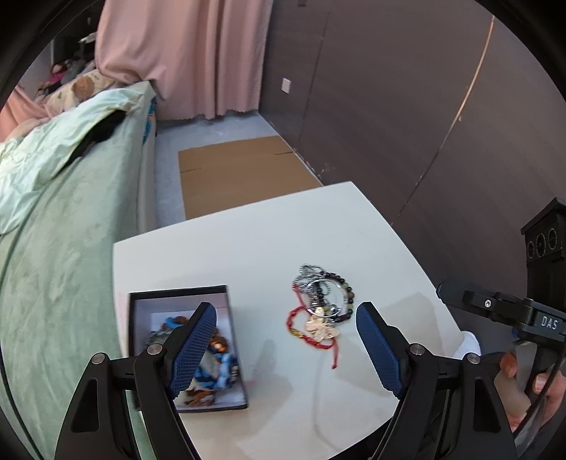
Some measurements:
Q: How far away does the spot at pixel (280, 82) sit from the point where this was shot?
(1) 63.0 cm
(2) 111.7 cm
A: (2)
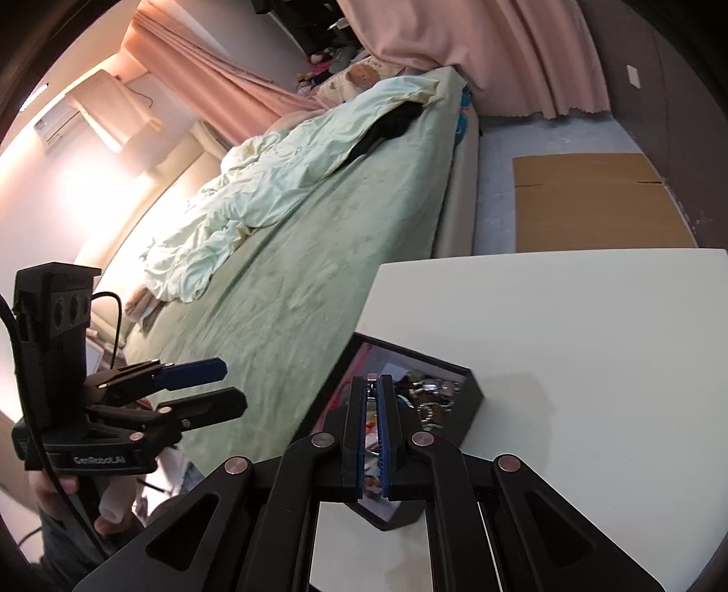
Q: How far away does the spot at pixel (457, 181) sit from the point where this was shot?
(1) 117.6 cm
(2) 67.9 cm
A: (2)
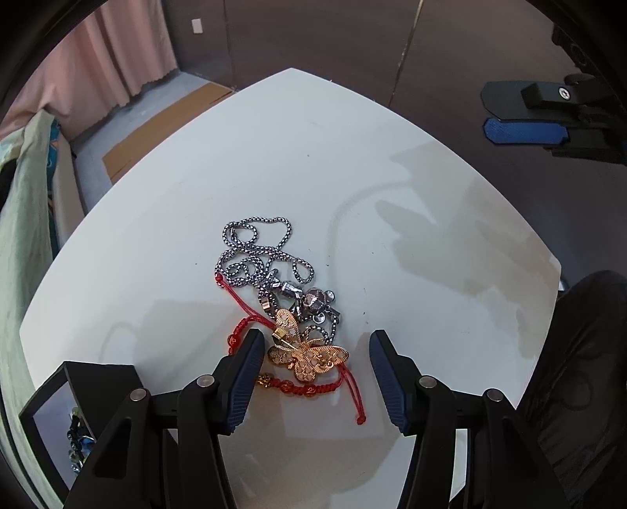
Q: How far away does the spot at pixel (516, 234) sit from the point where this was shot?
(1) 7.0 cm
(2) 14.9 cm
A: (2)
